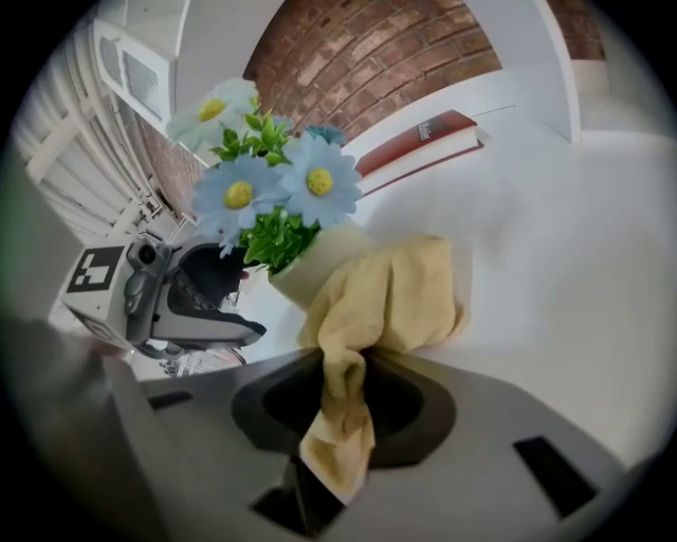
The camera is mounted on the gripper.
**Question:** Report the point-to-point distance between the yellow cloth at (x=407, y=296) and the surface at (x=350, y=344). (Unit: m)
**Answer:** 0.050 metres

**Question:** Distance of the surface at (x=450, y=357) relative to the surface at (x=449, y=184), in m?
**Answer:** 0.192 metres

**Question:** how far away is the yellow cloth at (x=407, y=296) from the camera in this shot
(Unit: m)
**Answer:** 0.105 metres

